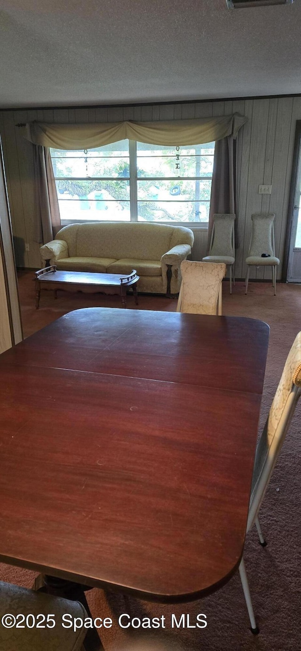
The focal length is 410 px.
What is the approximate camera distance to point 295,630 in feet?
4.18

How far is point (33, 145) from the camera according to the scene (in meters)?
5.88

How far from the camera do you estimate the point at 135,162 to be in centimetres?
568

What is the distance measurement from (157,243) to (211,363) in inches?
153

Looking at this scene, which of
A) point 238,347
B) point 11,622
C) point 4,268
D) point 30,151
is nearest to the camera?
point 11,622

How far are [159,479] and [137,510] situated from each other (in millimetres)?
102

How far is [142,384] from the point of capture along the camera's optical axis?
4.53 feet

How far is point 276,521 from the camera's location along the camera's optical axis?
1676 mm

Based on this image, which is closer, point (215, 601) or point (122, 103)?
point (215, 601)

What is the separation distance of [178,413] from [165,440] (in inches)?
5.7

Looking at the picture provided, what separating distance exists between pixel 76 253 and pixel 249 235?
233 centimetres

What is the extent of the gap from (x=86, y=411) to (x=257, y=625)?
85 cm

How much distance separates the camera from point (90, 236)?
5504mm

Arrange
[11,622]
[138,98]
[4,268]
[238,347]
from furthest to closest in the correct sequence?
[138,98] > [4,268] > [238,347] > [11,622]

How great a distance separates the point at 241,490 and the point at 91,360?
2.75 feet

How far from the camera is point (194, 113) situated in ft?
17.3

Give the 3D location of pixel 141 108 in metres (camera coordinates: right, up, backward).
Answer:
(-0.11, 2.83, -5.41)

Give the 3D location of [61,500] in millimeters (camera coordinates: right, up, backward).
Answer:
(-186, -366, -865)

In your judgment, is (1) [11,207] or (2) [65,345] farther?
(1) [11,207]

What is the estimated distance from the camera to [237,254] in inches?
221

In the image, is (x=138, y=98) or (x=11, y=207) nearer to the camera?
(x=138, y=98)

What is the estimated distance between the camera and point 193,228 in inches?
223

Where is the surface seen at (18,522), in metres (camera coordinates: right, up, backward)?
(-0.26, -0.39, -0.81)
